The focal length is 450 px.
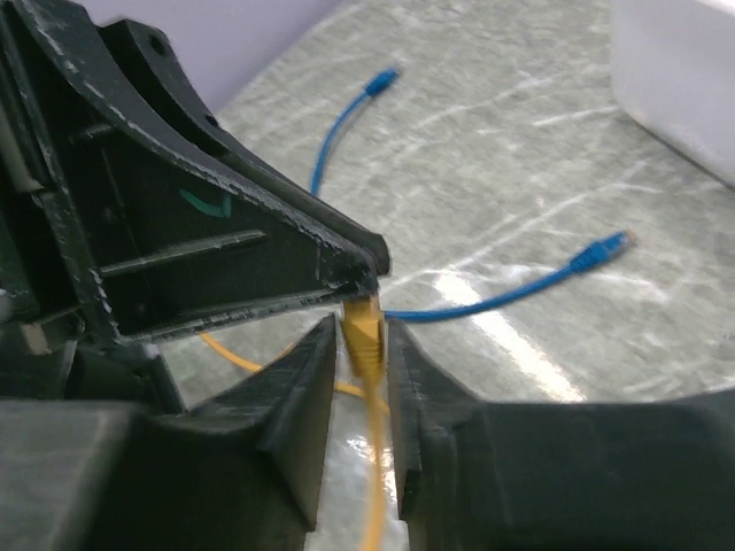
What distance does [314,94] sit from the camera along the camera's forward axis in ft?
1.563

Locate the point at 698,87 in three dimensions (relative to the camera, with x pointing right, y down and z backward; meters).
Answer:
(0.175, -0.100, -0.242)

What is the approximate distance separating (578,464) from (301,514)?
0.083 meters

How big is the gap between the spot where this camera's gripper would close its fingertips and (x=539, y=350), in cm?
17.8

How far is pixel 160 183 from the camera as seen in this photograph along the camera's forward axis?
0.133m

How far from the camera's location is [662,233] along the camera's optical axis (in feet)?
0.950

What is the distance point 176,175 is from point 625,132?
1.053ft

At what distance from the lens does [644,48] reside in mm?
260

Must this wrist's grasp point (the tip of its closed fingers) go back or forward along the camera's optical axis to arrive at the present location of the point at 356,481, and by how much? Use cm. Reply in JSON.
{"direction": "forward", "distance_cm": 14.4}

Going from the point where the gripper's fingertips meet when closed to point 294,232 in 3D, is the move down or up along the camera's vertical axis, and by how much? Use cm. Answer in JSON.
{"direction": "up", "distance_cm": 3.0}

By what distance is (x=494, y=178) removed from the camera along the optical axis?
35.2 centimetres

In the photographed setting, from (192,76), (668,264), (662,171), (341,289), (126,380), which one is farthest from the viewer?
(192,76)

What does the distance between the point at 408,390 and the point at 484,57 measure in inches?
15.84

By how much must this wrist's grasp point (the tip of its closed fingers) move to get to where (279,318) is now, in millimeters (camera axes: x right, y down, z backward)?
(-74, 19, -221)

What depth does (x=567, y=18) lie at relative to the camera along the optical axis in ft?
1.293

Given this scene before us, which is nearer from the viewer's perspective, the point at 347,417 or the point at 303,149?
the point at 347,417

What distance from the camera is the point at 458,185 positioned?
1.188ft

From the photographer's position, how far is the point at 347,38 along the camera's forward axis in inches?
19.59

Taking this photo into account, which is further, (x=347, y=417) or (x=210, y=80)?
(x=210, y=80)

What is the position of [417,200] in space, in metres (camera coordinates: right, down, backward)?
(0.034, -0.060, -0.370)

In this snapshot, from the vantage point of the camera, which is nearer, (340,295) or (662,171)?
(340,295)

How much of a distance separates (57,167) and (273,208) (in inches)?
2.31

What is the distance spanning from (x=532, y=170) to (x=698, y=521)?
342mm

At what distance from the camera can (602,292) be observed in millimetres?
288

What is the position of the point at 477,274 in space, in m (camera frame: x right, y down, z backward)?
(0.072, 0.001, -0.324)

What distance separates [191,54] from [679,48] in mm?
486

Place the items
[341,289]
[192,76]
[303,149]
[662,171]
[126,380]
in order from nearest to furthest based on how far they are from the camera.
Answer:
[341,289], [662,171], [126,380], [303,149], [192,76]
